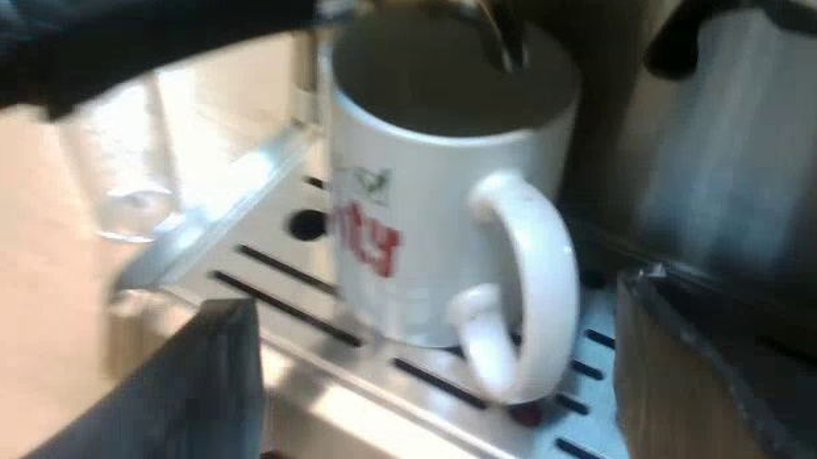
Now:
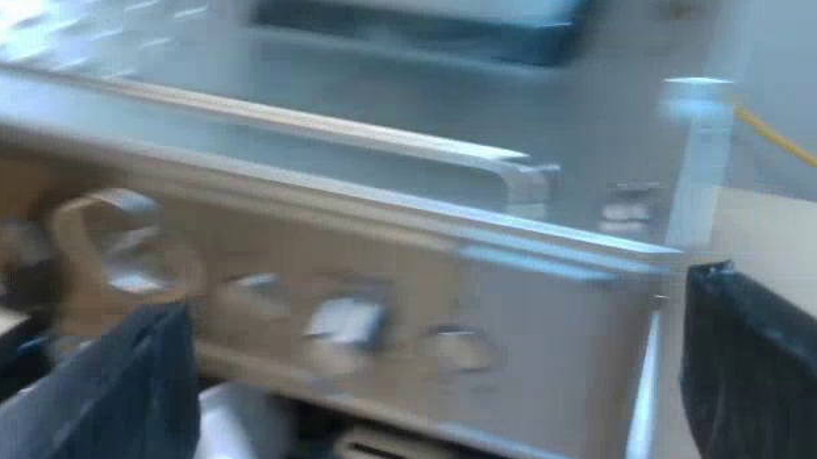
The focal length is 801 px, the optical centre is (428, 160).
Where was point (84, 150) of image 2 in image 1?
out of view
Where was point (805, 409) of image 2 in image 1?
on the gripper
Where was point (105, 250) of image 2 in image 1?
out of view
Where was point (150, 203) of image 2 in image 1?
out of view
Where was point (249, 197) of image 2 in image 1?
out of view
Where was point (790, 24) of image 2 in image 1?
out of view
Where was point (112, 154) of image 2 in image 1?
out of view
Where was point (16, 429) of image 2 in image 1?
on the gripper
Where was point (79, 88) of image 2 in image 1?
out of view
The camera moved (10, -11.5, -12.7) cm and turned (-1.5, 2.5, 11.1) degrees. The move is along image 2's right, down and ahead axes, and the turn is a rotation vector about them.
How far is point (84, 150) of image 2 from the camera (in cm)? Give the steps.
Same point in image 1: out of view, so can't triangulate
Depth by eye ≈ 22.2 cm
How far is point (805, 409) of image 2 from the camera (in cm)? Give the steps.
Same point in image 1: it moves with the camera, so can't triangulate
Depth by eye ≈ 8.2 cm
